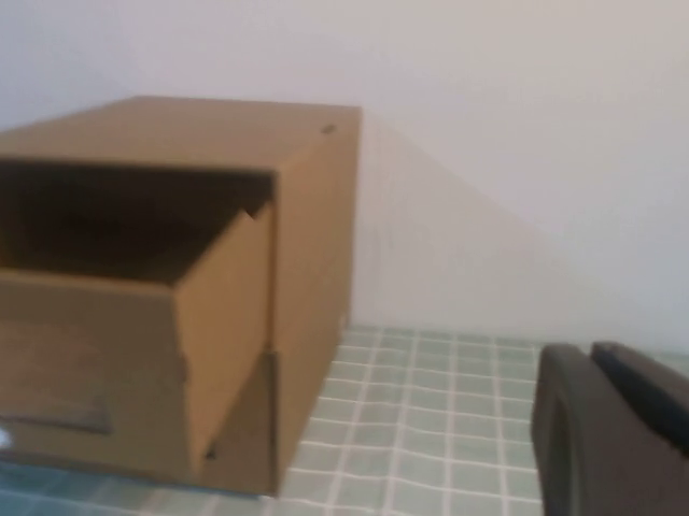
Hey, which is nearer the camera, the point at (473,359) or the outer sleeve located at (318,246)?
outer sleeve located at (318,246)
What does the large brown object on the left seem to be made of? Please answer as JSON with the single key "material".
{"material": "cardboard"}
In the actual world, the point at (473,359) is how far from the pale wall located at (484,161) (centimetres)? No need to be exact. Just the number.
23
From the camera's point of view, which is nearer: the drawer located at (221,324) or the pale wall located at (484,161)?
drawer
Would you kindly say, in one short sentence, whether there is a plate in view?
No, there is no plate in view.
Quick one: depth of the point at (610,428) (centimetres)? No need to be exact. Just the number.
8
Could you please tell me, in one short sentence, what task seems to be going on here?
The robot seems to be opening or closing a drawer.
